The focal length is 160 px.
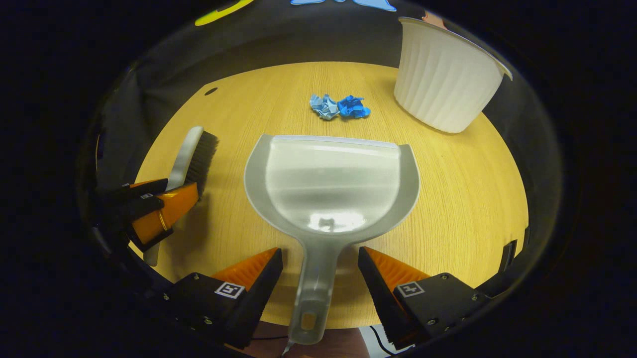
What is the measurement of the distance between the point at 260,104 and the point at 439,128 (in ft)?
1.224

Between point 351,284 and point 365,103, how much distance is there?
0.347 meters

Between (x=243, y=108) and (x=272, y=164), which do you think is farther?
(x=243, y=108)

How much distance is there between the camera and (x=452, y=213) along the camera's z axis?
6.87 inches

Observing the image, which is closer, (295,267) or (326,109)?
(295,267)

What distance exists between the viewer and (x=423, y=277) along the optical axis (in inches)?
3.01

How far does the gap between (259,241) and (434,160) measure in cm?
29.7

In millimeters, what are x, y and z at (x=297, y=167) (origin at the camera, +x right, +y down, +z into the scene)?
(-28, -22, 204)

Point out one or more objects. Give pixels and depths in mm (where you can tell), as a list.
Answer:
- grey dustpan (331, 186): 194 mm
- white ribbed garbage bin (443, 79)

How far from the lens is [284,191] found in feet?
0.629

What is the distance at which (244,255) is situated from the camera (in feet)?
0.544

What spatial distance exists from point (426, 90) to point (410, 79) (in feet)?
0.124

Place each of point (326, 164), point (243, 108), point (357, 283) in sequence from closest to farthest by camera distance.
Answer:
point (357, 283) → point (326, 164) → point (243, 108)

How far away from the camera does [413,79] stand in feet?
0.605

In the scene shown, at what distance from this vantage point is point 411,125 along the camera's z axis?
252 millimetres

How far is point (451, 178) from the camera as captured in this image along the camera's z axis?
7.81 inches

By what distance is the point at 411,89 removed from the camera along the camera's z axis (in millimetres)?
206

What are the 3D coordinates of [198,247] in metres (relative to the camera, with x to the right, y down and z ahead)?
(-0.180, 0.110, 0.167)
